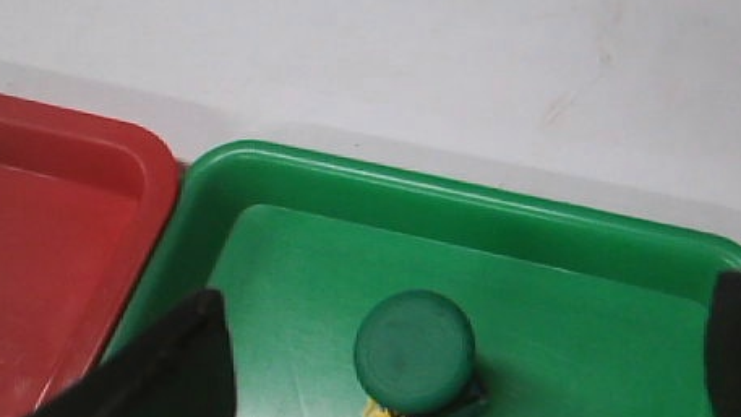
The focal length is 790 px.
Would a finger opening of 5 cm be too small for the green button near (414, 341)? Write 1 for yes and 0 for no.
0
Which horizontal direction does the green tray near (584, 300) take toward the green button near (414, 341) in this image, right or left?
Left
Looking through the camera, how would the green button near (414, 341) have to move, left/right, up/down and forward/back, to end up at the red tray near (62, 195)? Use centimeters.
16.8 cm to the left / 3.5 cm up / 11.8 cm forward
In image coordinates, must the green tray near (584, 300) move up or down to reach the red tray near (62, 195)?
Up
